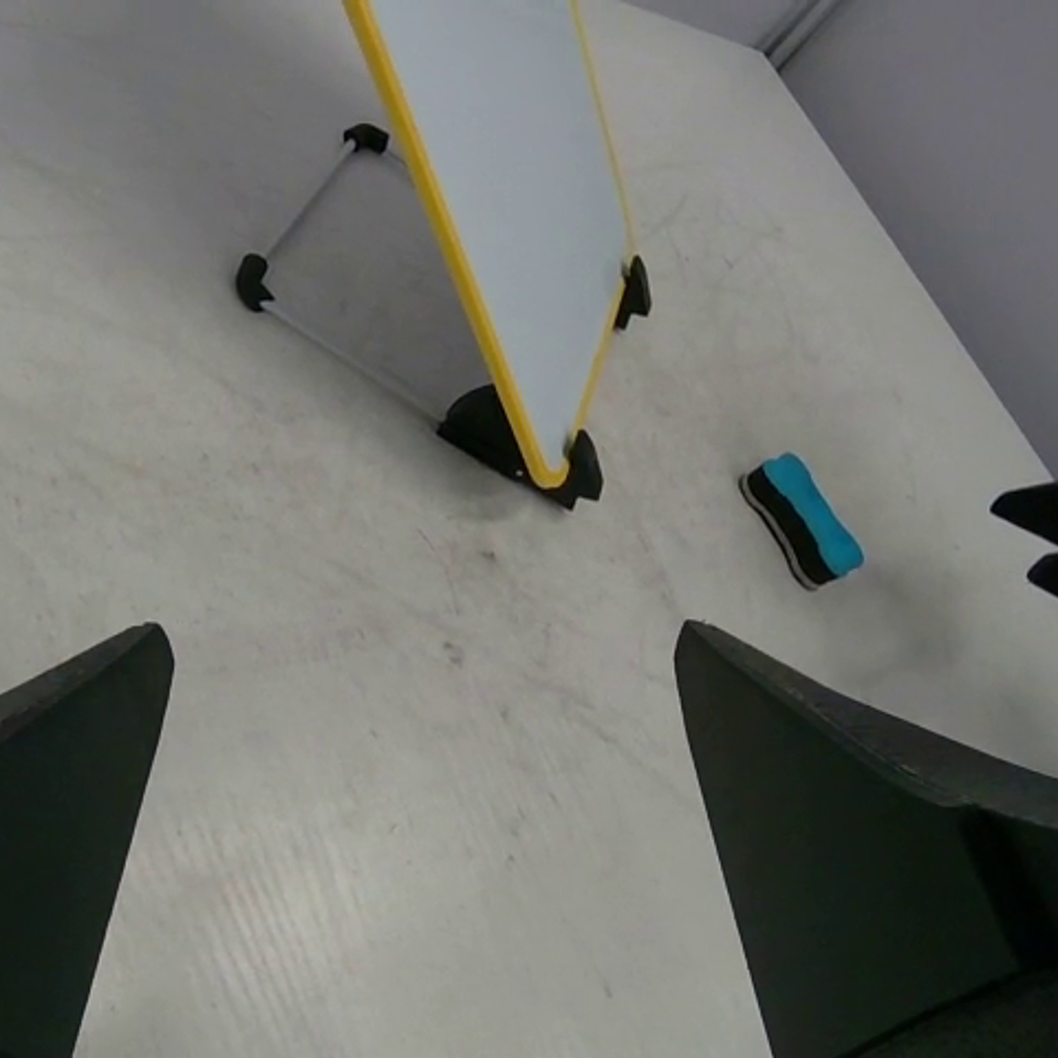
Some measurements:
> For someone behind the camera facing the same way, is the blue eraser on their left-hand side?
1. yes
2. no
2
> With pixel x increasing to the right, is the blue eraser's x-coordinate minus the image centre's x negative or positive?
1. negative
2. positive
2
